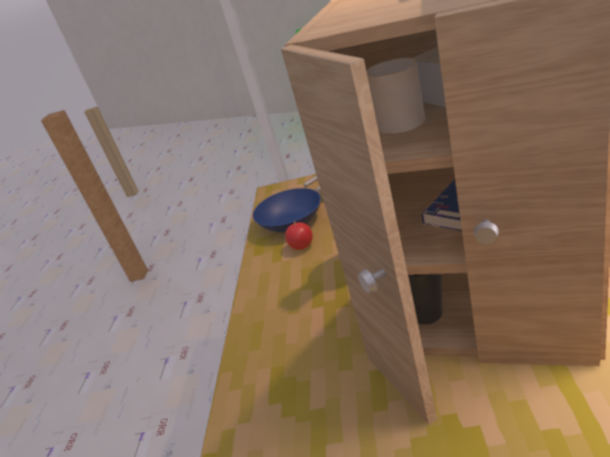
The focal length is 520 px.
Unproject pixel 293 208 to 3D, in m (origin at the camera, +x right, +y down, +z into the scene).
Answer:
(-0.030, -0.052, 1.315)

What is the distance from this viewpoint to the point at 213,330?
7.624 ft

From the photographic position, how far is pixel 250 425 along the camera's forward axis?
789 mm

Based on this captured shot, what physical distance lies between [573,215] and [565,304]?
136 mm

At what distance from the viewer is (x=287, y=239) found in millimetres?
1141

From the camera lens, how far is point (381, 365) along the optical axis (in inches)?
30.86

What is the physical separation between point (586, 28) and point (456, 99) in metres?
0.134

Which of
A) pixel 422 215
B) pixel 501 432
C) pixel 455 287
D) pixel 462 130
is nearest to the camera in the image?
pixel 462 130

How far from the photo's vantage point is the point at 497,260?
662 millimetres

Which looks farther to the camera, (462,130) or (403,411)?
(403,411)

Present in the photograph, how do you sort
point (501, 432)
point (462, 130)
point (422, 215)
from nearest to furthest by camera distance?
point (462, 130) → point (501, 432) → point (422, 215)

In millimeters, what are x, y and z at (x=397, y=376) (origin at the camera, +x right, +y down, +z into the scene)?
(131, 209, 736)

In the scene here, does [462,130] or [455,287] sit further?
[455,287]

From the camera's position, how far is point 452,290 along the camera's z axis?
2.945 ft

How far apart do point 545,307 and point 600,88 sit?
0.295 meters

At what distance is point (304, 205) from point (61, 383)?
5.369 feet

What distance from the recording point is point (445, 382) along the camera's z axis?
0.761 meters

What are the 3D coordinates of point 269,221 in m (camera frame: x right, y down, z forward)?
(-0.088, -0.018, 1.286)

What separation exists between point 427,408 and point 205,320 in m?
1.829

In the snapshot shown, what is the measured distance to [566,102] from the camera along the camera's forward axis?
532 mm

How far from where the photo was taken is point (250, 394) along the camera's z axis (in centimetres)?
84.1

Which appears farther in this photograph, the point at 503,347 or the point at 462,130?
the point at 503,347

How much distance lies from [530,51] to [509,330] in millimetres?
383
